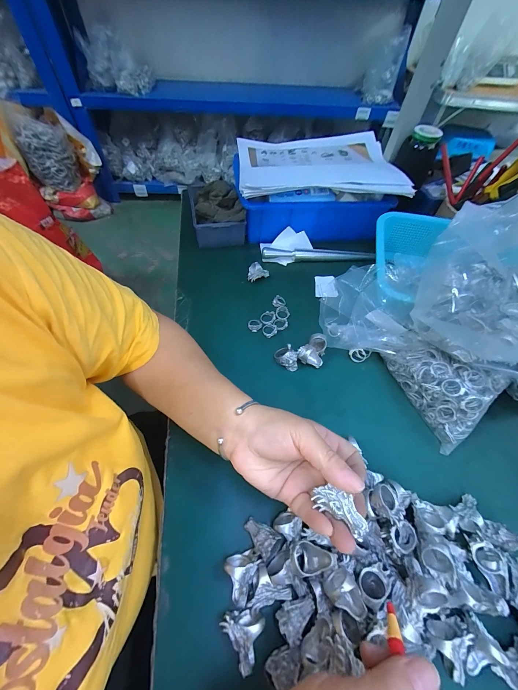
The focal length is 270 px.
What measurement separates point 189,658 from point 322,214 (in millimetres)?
613

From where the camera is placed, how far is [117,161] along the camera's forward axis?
2117 millimetres

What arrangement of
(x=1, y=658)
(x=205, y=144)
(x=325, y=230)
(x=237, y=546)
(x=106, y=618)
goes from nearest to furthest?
(x=1, y=658) → (x=106, y=618) → (x=237, y=546) → (x=325, y=230) → (x=205, y=144)

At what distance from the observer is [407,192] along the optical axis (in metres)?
0.455

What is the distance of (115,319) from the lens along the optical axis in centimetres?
22.8

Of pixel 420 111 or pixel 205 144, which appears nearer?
pixel 420 111

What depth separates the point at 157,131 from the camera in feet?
7.050

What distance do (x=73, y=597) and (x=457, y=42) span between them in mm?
2108

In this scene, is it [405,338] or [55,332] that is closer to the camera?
[55,332]

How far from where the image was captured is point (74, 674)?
0.163 meters

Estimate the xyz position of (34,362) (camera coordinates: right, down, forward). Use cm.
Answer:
(-13.5, 1.0, 15.9)

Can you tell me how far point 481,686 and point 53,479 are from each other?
392 millimetres

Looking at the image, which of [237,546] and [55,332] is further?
[237,546]

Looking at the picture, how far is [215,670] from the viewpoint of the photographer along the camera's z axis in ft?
0.712

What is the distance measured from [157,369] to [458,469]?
1.225 ft

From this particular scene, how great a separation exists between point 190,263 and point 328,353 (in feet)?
1.003

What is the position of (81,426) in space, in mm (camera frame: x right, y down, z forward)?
(-117, 54, 176)

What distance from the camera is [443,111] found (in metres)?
1.358

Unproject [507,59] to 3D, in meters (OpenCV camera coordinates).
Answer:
(1.279, -1.473, 1.370)

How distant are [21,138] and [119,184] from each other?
592 millimetres

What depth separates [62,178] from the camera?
187.7cm

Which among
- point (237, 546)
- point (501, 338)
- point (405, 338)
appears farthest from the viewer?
point (405, 338)

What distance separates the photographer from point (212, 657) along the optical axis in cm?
22.1
